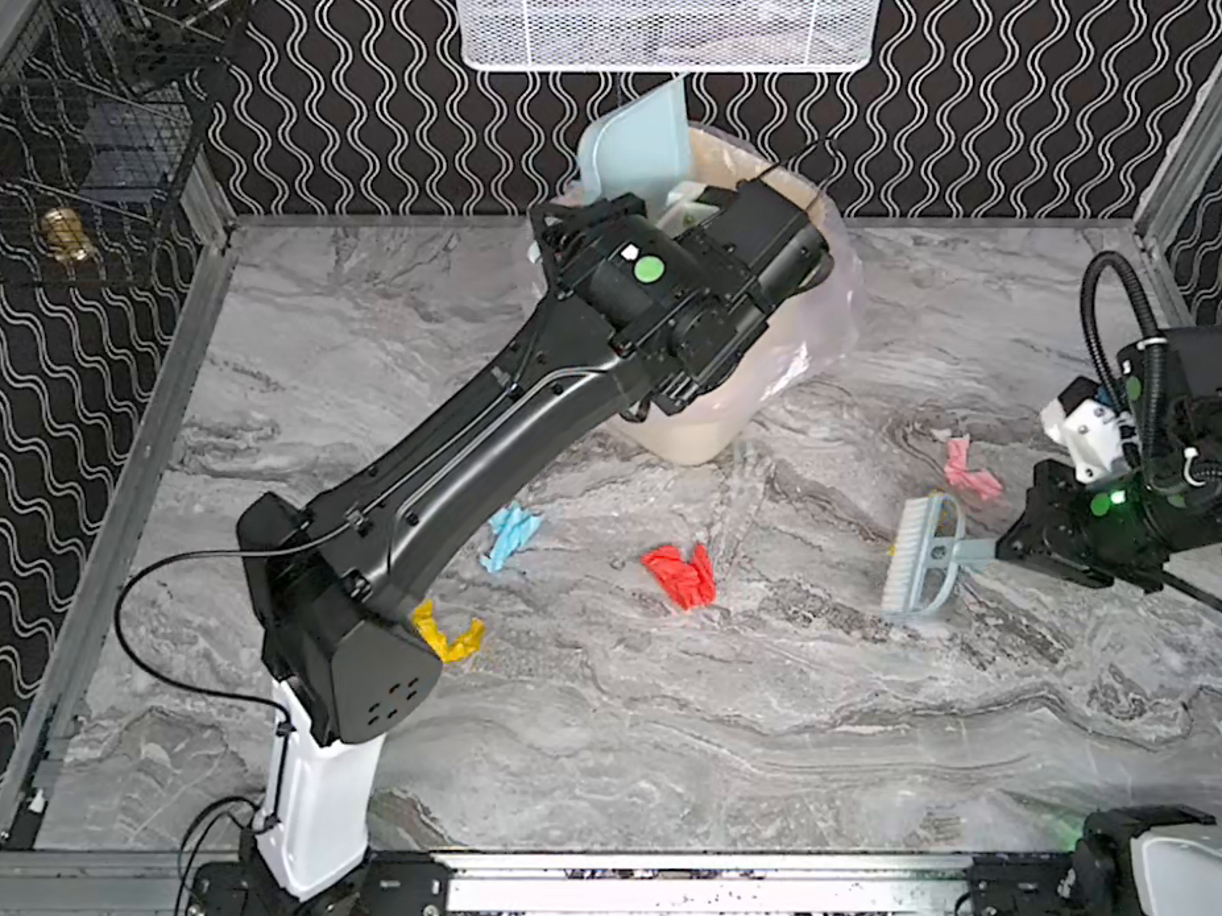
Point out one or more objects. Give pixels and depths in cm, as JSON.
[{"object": "black wire basket", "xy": [73, 139], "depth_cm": 94.1}, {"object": "red paper scrap", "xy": [688, 579], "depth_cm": 91.1}]
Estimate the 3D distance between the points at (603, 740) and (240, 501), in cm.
43.8
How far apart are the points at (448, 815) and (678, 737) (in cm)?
20.0
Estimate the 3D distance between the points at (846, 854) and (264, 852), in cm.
44.8
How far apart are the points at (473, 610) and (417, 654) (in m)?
0.43
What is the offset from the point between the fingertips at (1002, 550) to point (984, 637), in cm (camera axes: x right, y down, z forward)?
3.9, 11.3, 14.8
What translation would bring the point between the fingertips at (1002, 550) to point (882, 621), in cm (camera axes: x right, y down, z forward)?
-5.2, 10.1, 15.6
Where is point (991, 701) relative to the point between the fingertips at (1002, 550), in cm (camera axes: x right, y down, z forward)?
3.4, 16.0, 11.6
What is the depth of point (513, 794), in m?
0.82
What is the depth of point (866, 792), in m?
0.82
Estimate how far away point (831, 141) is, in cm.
118.1
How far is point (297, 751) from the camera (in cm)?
55.3
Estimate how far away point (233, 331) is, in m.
1.14
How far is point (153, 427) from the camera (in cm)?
109.9
